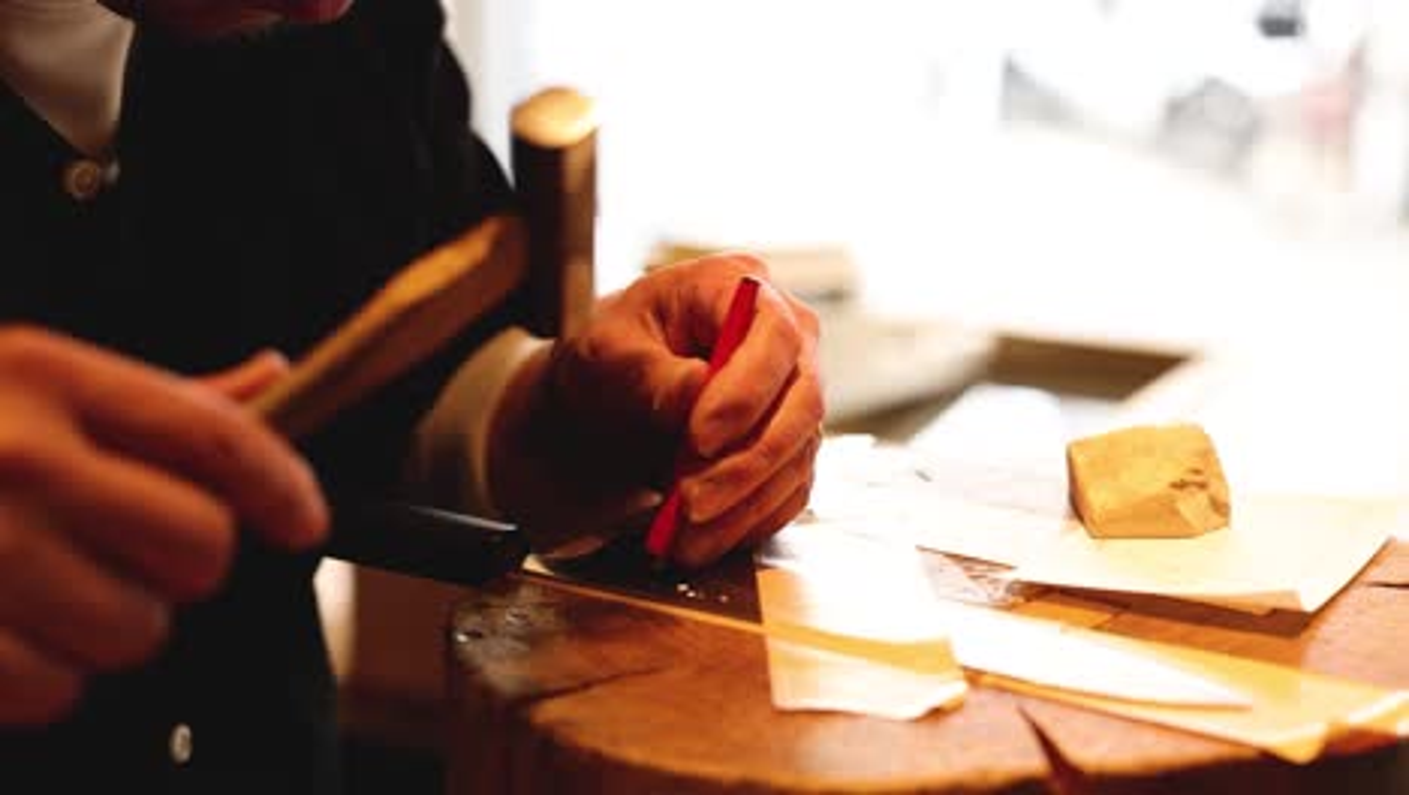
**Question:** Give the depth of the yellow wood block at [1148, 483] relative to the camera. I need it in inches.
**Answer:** 42.3 inches.

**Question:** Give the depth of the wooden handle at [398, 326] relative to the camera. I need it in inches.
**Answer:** 32.4 inches.

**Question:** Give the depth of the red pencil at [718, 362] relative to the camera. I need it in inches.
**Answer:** 42.0 inches.

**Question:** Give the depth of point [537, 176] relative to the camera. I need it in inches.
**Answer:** 34.0 inches.

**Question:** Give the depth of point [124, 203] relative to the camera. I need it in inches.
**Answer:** 43.3 inches.

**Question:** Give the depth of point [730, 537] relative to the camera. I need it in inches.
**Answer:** 41.2 inches.

